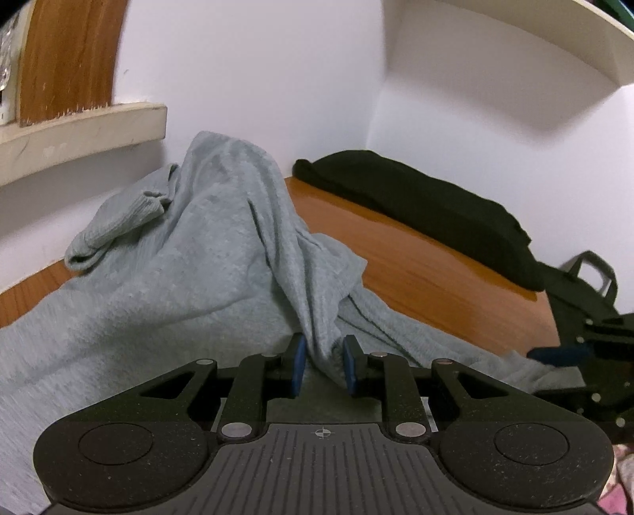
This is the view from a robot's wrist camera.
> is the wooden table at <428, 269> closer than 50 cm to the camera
yes
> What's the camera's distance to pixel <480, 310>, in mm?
Around 242 mm.
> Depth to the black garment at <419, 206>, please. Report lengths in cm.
Somewhere near 35 cm.
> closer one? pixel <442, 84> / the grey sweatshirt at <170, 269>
It's the grey sweatshirt at <170, 269>.
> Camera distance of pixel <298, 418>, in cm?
12 cm from the camera.
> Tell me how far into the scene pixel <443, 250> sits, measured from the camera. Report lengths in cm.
Its depth is about 31 cm.
